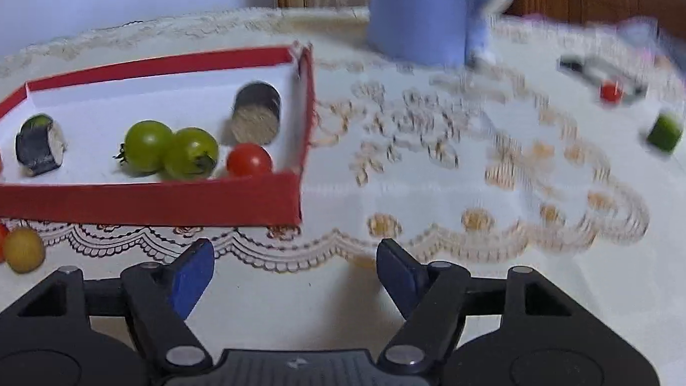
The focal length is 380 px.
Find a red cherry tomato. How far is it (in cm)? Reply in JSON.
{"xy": [248, 158], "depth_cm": 20.6}
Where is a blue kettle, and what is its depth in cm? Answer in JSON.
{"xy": [434, 0], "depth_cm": 33.7}
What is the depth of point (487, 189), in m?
0.203
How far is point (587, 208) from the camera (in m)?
0.177
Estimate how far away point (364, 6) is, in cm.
87.7
